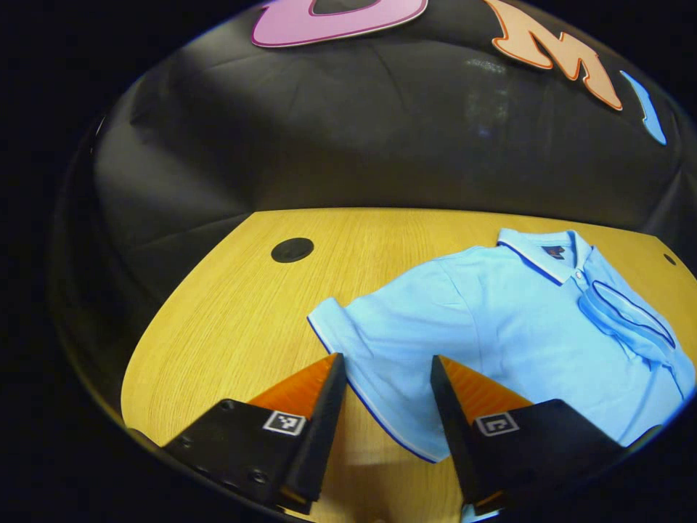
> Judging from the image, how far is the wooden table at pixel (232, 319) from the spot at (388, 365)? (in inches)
5.5
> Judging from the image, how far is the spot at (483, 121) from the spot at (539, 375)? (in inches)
13.9
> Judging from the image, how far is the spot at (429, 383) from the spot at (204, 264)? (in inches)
11.9
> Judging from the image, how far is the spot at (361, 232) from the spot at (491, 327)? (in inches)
8.0
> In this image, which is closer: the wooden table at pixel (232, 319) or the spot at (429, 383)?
spot at (429, 383)
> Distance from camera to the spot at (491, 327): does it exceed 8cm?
yes
